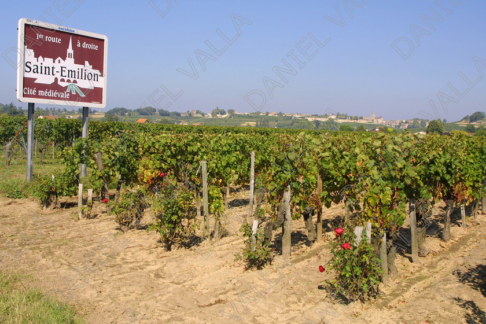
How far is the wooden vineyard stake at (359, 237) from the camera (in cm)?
491.8
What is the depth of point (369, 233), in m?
5.055
